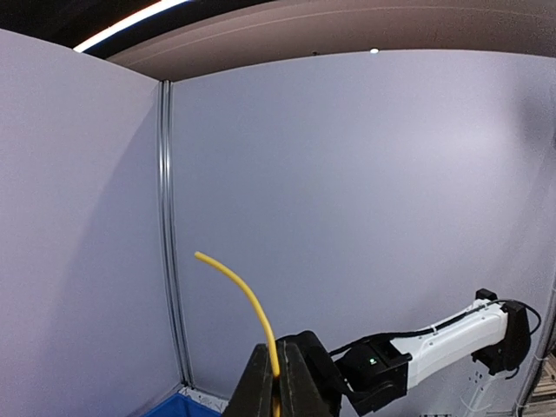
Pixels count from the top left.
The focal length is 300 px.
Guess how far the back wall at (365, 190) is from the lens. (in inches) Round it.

25

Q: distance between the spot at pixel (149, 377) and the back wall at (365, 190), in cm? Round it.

77

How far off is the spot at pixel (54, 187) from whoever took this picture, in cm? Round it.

48

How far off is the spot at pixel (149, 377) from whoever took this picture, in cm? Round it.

70

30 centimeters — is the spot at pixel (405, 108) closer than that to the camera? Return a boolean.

False

